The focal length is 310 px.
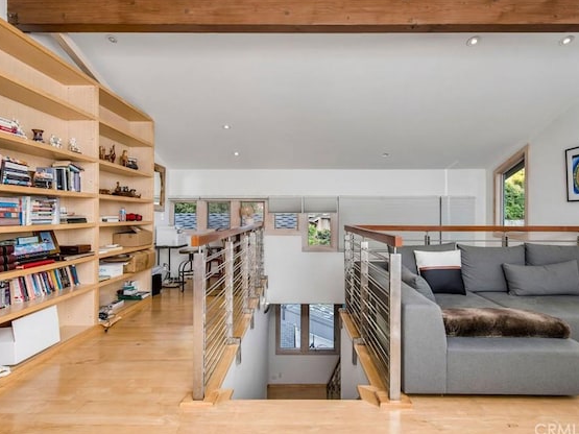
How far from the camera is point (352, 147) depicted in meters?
4.74

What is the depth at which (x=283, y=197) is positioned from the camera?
5506mm

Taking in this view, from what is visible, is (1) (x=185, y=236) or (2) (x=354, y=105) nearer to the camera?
(2) (x=354, y=105)

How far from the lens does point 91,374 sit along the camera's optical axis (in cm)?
206

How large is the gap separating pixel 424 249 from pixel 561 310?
1.17m

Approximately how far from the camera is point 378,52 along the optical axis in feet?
9.75

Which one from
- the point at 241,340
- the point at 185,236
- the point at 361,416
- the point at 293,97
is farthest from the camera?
the point at 185,236

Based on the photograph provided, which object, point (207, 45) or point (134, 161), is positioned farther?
point (134, 161)

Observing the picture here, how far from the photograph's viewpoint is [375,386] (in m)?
1.84

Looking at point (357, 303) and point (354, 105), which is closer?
point (357, 303)

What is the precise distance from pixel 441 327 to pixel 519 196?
14.3ft

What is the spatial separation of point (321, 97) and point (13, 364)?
358 centimetres

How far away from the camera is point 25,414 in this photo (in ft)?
5.41

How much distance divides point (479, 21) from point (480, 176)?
12.8 ft

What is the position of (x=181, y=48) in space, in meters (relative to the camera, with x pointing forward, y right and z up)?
(2.93, -1.03, 1.60)

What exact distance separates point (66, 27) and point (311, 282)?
4.28 metres

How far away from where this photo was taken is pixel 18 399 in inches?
70.3

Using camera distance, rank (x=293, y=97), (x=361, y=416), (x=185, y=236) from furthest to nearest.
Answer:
(x=185, y=236)
(x=293, y=97)
(x=361, y=416)

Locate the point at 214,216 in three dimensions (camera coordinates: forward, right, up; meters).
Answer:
(5.67, -1.38, 0.01)

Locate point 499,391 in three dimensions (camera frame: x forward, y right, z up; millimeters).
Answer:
(1762, 1214, -1011)

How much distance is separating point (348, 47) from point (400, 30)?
59cm

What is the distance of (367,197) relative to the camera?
548 centimetres

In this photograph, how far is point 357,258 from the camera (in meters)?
3.25
